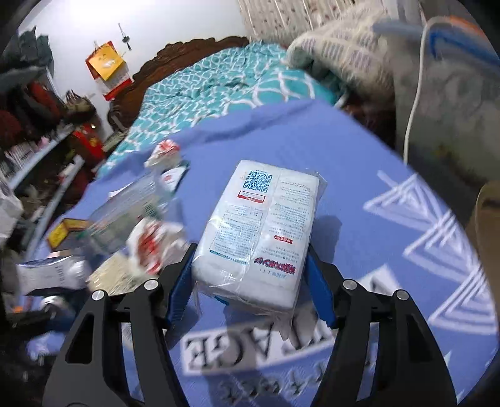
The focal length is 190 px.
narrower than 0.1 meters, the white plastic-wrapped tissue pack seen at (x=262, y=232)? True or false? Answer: True
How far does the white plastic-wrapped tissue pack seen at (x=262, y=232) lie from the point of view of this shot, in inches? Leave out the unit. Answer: 4.1
